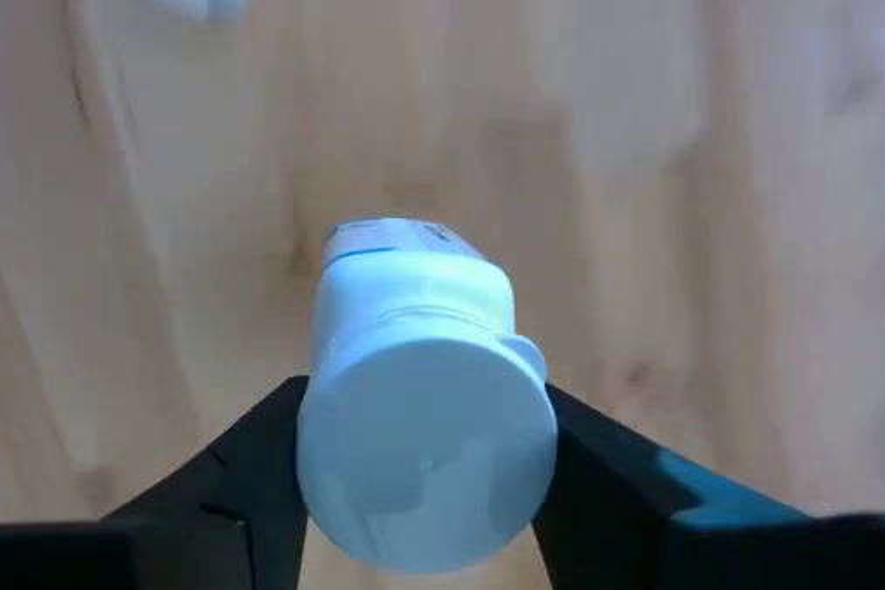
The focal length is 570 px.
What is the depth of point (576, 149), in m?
0.187
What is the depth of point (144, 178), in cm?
17.5
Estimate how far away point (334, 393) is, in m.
0.076
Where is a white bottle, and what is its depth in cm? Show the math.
Location: (425, 456)
Edge pixels: (311, 381), (555, 417)
Apparent span = sqrt((555 - 311)^2 + (417 - 381)^2) = 247 px
Actual span: about 3.4 cm
Distance from the camera = focal length * actual span / apparent span = 570 * 3.4 / 247 = 7.8 cm
